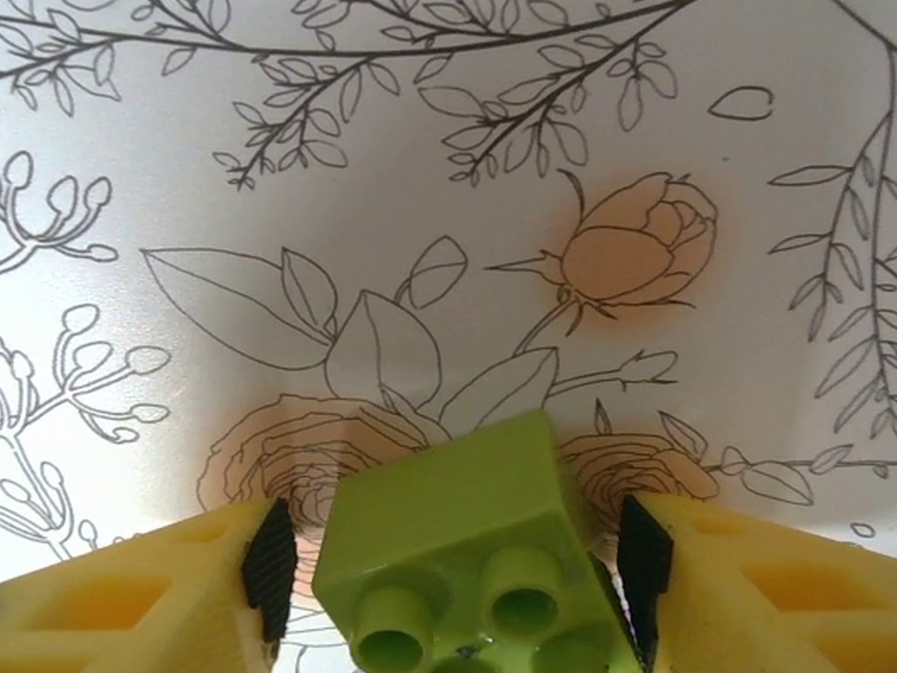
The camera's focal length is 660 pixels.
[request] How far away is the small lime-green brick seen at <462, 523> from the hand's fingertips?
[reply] About 0.7 inches from the small lime-green brick seen at <462, 523>.
